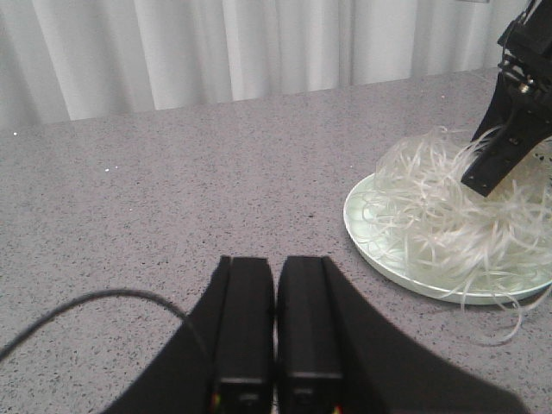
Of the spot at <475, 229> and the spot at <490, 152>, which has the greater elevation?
The spot at <490, 152>
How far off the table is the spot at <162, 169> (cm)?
0.0 cm
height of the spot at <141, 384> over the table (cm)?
19.0 cm
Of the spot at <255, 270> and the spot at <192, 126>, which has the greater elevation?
The spot at <255, 270>
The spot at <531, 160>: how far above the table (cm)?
8.8 cm
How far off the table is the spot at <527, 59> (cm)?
16.5 cm
